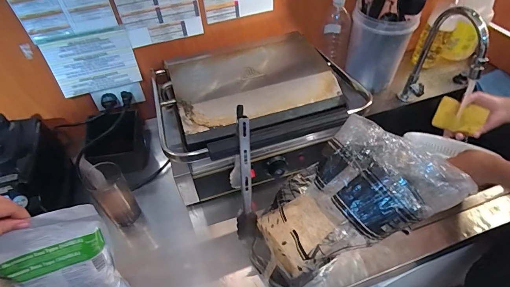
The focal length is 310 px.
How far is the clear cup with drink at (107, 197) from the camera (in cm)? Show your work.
Edge pixels: (84, 158), (119, 226)
Actual span ≈ 16.0 cm
Apparent span = sqrt((119 - 84)^2 + (226 - 158)^2) = 76 px
Distance from the camera = focal length * actual span / apparent span = 310 * 16.0 / 76 = 65.3 cm
